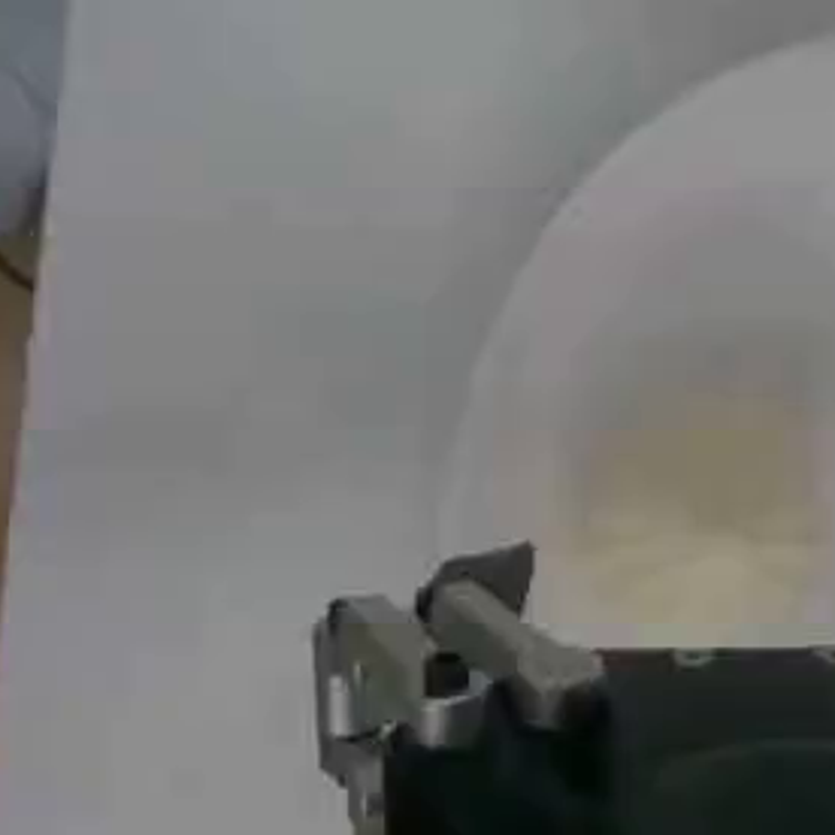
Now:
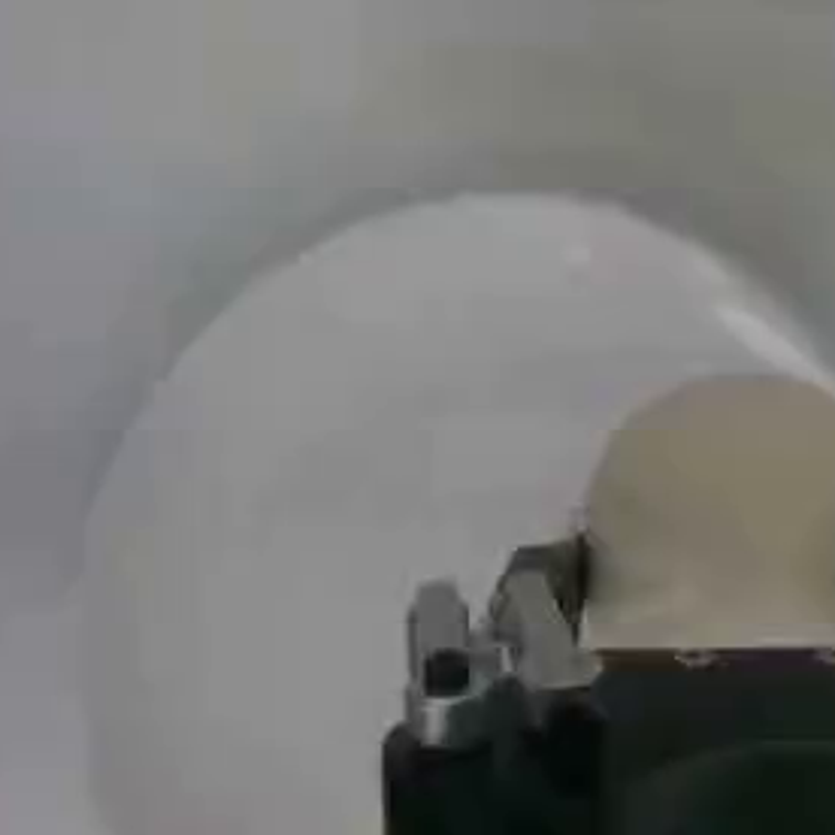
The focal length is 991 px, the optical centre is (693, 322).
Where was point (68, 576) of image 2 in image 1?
[416, 458]
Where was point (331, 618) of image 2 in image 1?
[696, 530]
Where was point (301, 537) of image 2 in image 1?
[668, 433]
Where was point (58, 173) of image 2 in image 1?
out of view
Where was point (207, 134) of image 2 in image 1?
out of view
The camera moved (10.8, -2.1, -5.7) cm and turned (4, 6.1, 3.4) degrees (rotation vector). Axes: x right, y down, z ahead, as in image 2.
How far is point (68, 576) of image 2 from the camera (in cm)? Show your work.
In image 1: (416, 458)
Lens distortion: too large to triangulate
Depth by eye ≈ 34.7 cm
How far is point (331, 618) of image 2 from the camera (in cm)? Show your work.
In image 1: (696, 530)
Lens distortion: small
Corrected for the turn = (696, 530) rotated by (-4, -6.1, -3.4) degrees = (604, 607)
Disparity in x = 604 - 331 = 273 px
Pixels from centre = 604 - 693 = -89 px
Depth = (focal length * move right - pixels from centre * move ahead) / disparity = (991 * 10.8 - (-89) * (-5.7)) / 273 = (10702.8 - 507.3) / 273 = 10195.5 / 273 = 37.3 cm
